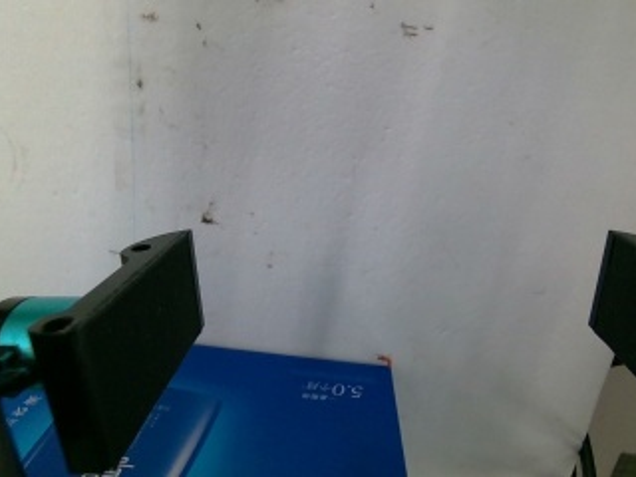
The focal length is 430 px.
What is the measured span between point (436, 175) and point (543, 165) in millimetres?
59

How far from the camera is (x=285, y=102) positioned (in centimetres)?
22.3

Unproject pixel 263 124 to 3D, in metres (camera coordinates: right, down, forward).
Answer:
(-0.028, -0.059, 0.227)

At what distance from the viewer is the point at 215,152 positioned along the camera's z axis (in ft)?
0.762

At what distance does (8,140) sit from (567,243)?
307 millimetres

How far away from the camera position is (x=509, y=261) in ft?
0.787

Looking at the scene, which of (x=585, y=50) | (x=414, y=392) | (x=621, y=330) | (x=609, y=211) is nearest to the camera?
(x=621, y=330)

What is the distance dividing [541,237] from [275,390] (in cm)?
17.1

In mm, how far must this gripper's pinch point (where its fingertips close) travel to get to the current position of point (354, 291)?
141

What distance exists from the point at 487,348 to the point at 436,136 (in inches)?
5.27

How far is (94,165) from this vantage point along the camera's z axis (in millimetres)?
239

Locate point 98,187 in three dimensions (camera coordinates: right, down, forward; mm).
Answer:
(-117, -27, 242)

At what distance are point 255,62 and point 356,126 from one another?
0.195ft

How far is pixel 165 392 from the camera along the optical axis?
226 mm

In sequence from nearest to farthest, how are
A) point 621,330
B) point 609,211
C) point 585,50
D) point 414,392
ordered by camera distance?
point 621,330, point 585,50, point 609,211, point 414,392

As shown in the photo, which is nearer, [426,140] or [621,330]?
[621,330]

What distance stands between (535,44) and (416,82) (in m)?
0.063

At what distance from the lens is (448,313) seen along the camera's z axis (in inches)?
9.92

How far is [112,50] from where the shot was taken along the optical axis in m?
0.221

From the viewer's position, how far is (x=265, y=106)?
0.735 feet

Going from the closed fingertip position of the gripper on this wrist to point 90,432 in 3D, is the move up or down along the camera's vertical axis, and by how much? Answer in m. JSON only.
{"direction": "down", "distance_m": 0.022}

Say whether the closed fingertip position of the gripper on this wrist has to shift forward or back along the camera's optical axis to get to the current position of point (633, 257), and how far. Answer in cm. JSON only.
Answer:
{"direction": "back", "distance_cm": 2.9}

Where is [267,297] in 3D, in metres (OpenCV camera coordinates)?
(-0.029, 0.034, 0.255)

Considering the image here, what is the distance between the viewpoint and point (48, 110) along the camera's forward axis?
23.2cm

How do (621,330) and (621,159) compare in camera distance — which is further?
(621,159)

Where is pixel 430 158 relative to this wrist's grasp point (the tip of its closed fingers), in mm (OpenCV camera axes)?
(40, -51, 114)

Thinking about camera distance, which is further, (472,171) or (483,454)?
(483,454)
